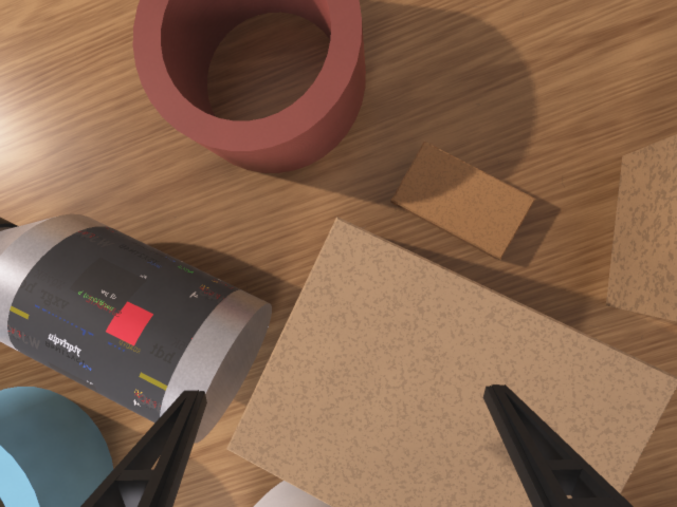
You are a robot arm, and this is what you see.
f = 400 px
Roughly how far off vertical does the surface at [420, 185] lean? 90 deg
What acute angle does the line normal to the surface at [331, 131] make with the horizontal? 0 deg
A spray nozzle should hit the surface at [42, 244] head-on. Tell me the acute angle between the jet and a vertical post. 40 deg
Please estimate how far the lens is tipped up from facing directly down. 6 deg
